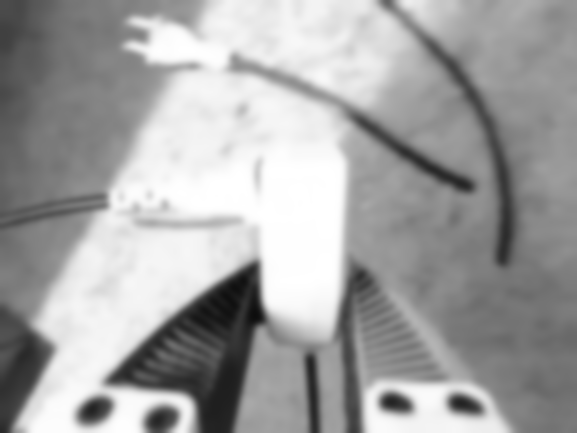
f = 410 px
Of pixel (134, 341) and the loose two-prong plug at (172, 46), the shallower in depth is the loose two-prong plug at (172, 46).
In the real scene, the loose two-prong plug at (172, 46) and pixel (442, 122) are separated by 13.9 cm, point to point.
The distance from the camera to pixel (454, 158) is 18.5 cm.
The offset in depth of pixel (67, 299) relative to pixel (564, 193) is 9.2 cm.
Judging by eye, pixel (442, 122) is 18.3 cm from the camera.
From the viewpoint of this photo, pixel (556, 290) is 18.4 cm away.
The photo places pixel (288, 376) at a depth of 23.2 cm.
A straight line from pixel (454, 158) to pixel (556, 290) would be 7.5 cm long.
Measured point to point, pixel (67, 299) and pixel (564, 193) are 28.6 cm apart.
